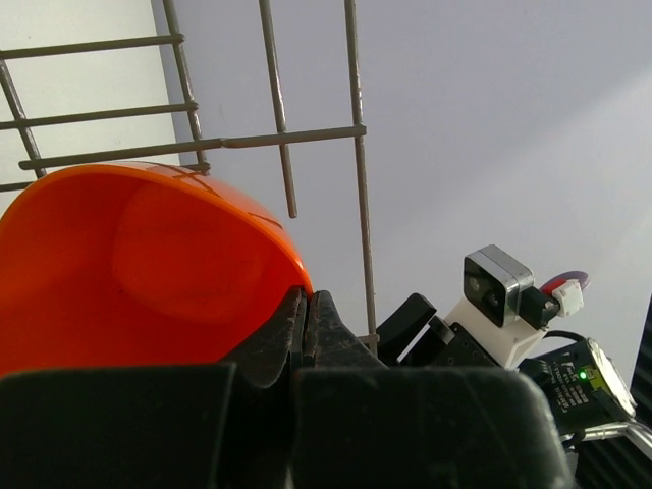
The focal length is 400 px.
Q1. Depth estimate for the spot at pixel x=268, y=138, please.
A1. Depth: 19.1 cm.

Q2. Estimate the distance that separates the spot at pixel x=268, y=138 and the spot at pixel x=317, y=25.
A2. Close to 59.2 cm.

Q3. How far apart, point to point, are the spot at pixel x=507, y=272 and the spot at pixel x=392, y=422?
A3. 24.7 cm

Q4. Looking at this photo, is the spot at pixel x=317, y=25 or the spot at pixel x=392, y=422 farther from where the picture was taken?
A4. The spot at pixel x=317, y=25 is deeper.

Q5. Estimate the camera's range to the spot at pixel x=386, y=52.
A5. It's about 70.1 cm away.

